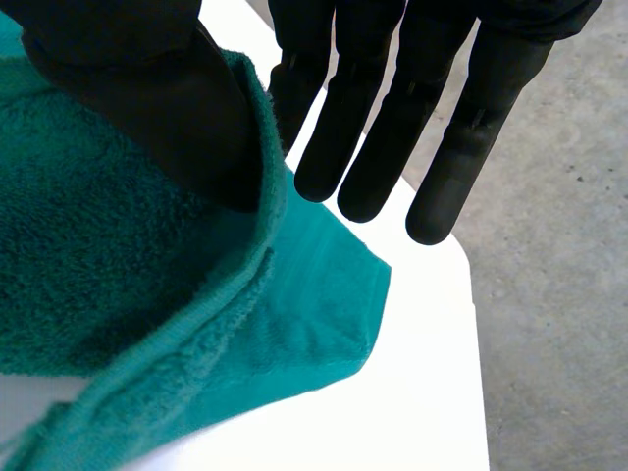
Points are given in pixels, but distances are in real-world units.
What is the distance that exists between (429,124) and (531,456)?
0.79 m

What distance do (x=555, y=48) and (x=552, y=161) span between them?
0.17 m

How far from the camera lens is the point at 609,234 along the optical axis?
62.3 centimetres

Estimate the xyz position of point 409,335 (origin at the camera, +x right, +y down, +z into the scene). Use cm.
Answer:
(10.0, 10.3, 38.8)

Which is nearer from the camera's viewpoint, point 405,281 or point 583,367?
point 405,281

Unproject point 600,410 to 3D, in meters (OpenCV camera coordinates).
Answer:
(0.578, 0.356, 0.764)

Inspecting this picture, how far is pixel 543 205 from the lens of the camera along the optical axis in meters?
0.64

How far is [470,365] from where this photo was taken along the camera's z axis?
1.434 ft

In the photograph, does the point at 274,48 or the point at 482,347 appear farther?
the point at 482,347

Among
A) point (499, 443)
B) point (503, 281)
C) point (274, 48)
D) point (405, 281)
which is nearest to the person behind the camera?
point (405, 281)

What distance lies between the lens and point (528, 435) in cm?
85.0

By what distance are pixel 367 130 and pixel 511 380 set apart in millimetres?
596

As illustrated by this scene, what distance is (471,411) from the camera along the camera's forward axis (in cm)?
38.6

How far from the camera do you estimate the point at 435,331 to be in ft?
1.42

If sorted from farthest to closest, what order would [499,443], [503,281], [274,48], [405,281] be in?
[499,443], [503,281], [274,48], [405,281]

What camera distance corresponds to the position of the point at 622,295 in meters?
0.66

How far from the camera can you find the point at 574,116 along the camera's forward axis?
571 mm

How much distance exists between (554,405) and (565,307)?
0.25 metres

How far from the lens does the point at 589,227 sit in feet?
2.06

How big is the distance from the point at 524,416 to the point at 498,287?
336mm

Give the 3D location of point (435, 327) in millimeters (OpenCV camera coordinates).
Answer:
(141, 108, 437)

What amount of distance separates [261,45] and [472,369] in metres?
0.51

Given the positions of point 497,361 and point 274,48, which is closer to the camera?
point 274,48
